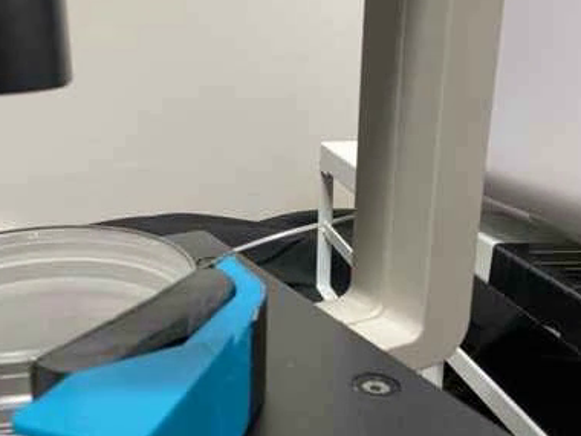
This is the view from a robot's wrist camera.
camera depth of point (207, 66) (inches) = 35
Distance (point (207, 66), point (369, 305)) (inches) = 27
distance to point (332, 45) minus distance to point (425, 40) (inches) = 28
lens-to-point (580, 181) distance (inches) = 12
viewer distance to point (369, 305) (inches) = 10
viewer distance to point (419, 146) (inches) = 9
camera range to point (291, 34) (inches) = 36
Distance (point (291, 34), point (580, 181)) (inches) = 26
